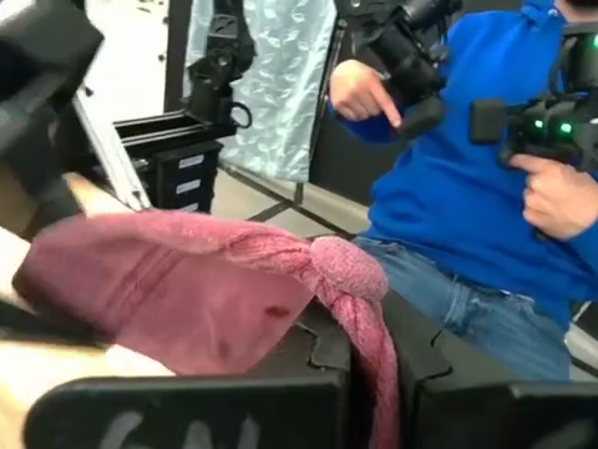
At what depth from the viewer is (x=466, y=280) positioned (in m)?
0.591

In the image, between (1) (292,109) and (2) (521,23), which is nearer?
(2) (521,23)

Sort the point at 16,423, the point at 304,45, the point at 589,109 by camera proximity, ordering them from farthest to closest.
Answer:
the point at 304,45 → the point at 589,109 → the point at 16,423

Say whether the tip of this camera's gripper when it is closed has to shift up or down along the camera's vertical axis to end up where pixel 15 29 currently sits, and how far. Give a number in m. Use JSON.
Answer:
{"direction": "up", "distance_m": 0.095}

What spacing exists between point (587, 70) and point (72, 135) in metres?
0.559

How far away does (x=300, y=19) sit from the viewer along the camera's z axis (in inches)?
94.24

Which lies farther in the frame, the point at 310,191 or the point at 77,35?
the point at 310,191

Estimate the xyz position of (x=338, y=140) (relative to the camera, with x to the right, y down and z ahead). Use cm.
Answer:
(25.0, -52.8, 253.2)

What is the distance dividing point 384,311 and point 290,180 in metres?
2.753

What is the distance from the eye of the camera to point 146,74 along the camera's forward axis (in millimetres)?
3185

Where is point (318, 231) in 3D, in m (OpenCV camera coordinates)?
(0.121, 0.042, 2.446)

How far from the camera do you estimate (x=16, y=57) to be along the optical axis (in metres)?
0.164

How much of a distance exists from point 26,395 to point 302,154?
2.520 m

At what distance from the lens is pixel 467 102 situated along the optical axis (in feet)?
1.988

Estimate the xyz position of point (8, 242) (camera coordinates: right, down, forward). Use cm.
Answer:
(-26.2, 1.6, 38.0)

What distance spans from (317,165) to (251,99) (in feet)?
2.161

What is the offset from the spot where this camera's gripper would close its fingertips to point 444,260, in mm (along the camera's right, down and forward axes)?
(206, 35, 499)

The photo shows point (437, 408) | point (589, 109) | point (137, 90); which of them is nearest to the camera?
point (437, 408)

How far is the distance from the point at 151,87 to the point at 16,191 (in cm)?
337.3

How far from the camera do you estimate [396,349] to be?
0.225 ft

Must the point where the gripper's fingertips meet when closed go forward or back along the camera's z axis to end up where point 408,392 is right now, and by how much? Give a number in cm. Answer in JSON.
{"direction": "back", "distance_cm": 4.5}

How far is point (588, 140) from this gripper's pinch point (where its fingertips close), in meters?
0.391

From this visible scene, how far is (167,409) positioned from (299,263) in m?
0.060

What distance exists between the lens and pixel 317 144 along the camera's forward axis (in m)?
2.635

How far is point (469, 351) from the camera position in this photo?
6.5 centimetres

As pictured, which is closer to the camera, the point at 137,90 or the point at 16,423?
the point at 16,423

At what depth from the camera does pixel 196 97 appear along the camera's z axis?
67.9 centimetres
